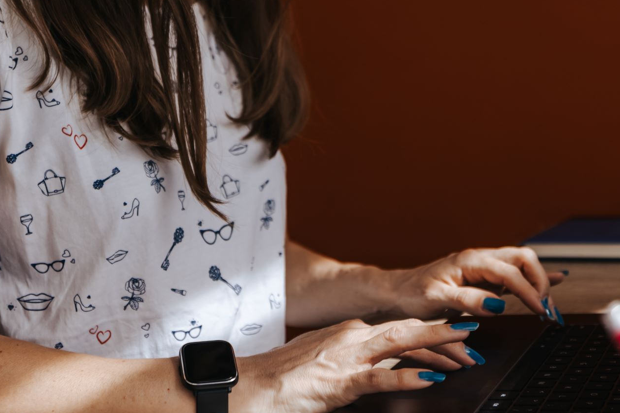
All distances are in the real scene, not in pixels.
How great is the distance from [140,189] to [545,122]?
922 millimetres

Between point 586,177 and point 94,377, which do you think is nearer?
point 94,377

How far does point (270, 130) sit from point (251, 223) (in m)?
0.14

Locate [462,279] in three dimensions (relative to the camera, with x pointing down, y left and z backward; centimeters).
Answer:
(9, -18, -111)

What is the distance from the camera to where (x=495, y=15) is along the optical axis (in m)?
1.76

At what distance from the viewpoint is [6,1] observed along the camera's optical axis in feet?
3.25

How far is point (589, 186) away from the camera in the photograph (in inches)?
67.5

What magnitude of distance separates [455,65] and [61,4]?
96cm

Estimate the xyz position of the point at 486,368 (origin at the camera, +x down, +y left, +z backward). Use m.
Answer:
(0.15, -0.16, -0.86)

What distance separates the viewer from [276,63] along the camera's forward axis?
133 centimetres

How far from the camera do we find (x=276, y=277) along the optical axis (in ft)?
4.17

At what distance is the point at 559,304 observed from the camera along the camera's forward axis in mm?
1121

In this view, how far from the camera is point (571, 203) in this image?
5.70 feet

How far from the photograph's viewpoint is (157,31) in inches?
41.8

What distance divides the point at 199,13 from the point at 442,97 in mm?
671

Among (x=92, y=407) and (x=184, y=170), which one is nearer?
(x=92, y=407)

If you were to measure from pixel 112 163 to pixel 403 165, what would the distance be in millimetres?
935

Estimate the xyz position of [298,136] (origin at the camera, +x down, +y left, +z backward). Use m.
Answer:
(-0.12, 0.02, -1.64)

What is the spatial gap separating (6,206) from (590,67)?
1.10m

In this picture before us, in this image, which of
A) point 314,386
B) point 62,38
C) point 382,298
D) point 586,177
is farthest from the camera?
point 586,177

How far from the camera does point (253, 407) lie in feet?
2.67

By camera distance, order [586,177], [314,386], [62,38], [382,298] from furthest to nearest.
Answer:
[586,177]
[382,298]
[62,38]
[314,386]

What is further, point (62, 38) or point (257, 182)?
point (257, 182)
